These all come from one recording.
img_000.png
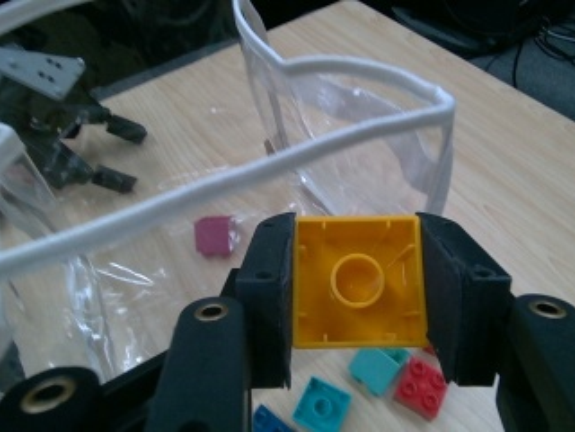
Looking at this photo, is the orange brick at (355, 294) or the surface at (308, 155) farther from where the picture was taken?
surface at (308, 155)
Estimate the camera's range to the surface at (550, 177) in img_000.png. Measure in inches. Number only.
15.2
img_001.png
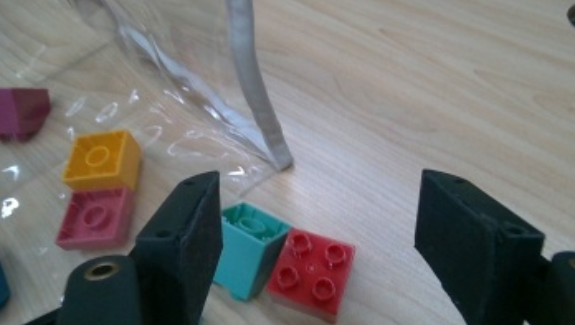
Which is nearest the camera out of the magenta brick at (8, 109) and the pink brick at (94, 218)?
pink brick
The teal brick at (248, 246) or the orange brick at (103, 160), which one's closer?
teal brick
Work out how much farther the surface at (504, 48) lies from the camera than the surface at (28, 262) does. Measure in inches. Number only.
2.2
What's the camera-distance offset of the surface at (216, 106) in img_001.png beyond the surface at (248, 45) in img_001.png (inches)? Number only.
4.1
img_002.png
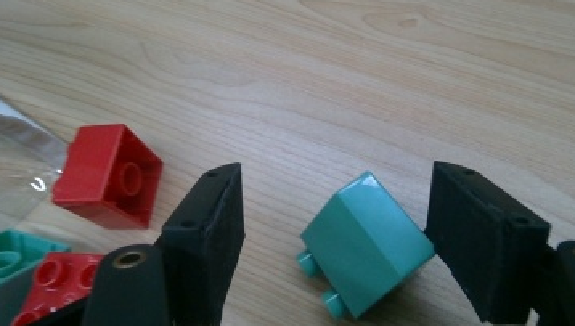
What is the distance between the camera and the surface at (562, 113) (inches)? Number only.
5.5
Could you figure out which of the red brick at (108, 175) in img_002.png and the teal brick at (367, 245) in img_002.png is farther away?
red brick
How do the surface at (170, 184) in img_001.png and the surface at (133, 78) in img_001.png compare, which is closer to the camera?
surface at (170, 184) in img_001.png
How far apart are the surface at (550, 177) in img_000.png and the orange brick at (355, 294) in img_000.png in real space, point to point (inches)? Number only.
15.5
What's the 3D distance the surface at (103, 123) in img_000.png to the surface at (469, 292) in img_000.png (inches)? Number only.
18.6
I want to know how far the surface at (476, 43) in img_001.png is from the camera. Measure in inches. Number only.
9.9
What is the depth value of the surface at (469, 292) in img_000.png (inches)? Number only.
2.7
